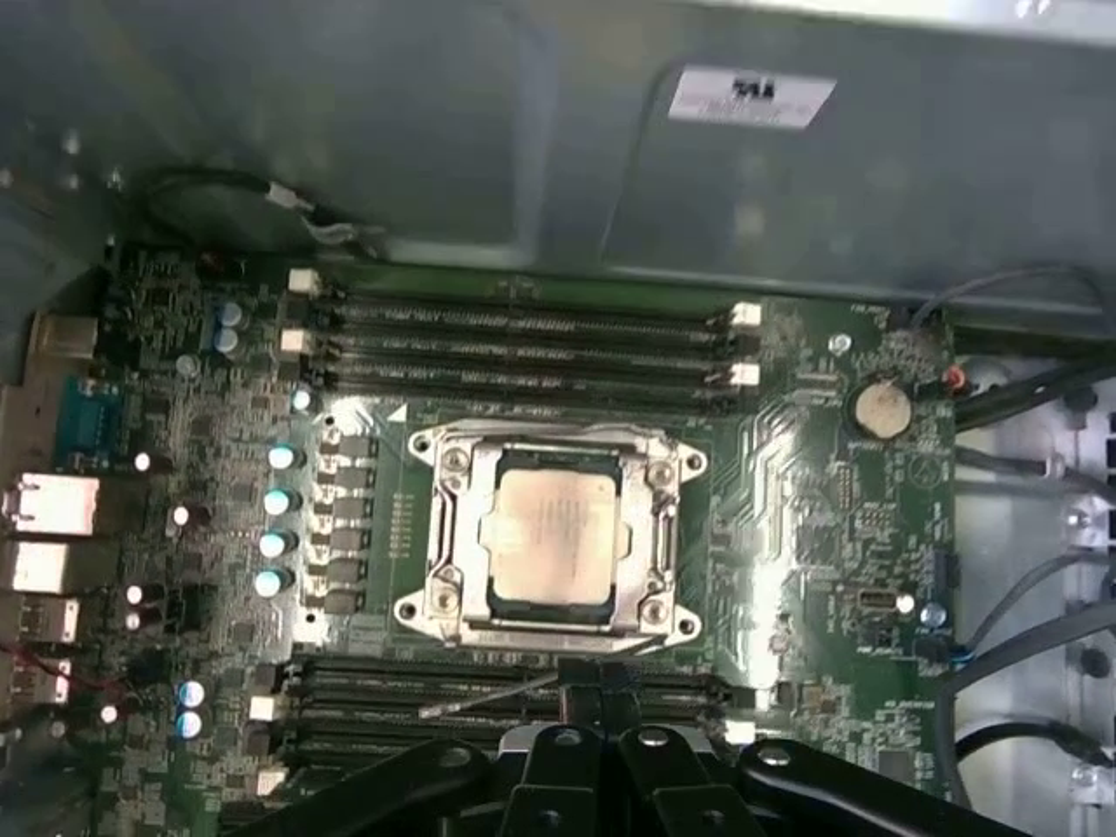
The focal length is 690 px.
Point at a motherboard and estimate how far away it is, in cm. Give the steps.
Pixel: (339, 496)
Edges: (16, 534), (952, 598)
Size in the image = √((952 - 16)² + (598 - 534)²) = 938 px
Actual size ≈ 30.6 cm
Distance from the camera = focal length · actual size / size in the image = 690 · 30.6 / 938 = 22.5 cm
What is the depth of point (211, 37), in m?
0.129
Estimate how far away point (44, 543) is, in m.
0.202
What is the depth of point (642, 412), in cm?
24.4
